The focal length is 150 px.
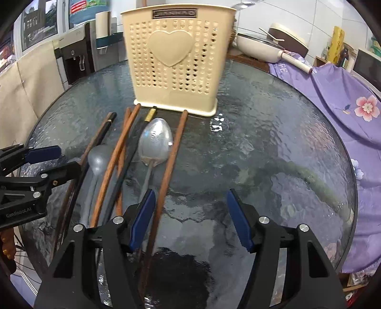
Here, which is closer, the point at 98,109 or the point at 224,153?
the point at 224,153

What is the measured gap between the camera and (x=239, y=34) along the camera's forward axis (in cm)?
56.8

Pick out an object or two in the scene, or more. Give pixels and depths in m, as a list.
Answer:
- cream holder (176, 61): 0.155 m

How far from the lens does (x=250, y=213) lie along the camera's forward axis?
0.080m

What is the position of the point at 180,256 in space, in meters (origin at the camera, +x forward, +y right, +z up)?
(0.096, -0.008, -0.082)

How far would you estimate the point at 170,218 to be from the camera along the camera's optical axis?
11.7 centimetres

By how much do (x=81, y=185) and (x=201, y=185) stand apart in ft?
0.419

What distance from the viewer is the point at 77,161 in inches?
5.66

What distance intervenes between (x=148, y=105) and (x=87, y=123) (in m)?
0.109

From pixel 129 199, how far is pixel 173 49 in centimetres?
17.2

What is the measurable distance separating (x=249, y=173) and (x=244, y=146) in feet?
0.131

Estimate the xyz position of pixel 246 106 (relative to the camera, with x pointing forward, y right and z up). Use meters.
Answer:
(0.244, 0.103, 0.085)

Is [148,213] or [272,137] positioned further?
[272,137]

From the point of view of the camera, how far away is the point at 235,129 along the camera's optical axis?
0.649 feet

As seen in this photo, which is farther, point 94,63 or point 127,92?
point 94,63

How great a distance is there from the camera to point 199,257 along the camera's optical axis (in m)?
0.096

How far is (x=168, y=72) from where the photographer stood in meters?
0.169

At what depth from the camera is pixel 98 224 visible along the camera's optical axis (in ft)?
0.330
